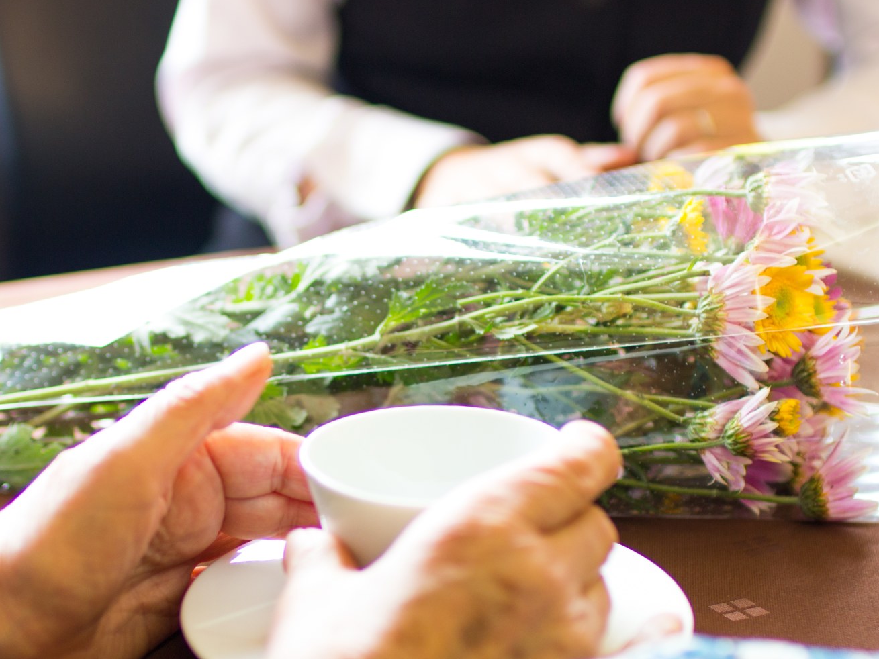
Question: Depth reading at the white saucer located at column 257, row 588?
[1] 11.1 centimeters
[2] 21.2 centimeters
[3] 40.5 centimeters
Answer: [3]

